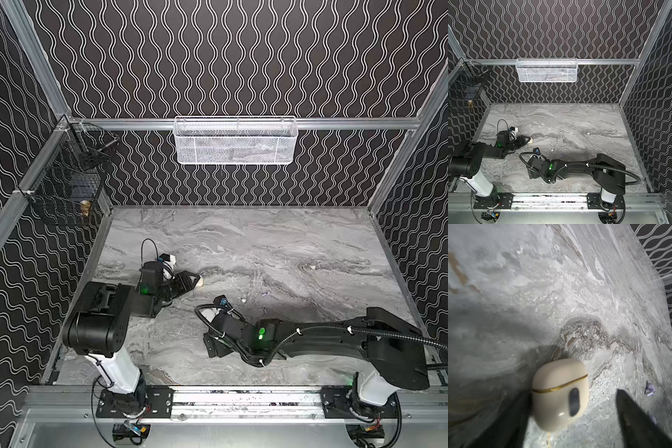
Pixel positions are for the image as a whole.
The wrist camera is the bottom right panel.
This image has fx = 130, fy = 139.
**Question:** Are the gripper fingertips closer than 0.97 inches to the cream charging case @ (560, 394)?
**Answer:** Yes

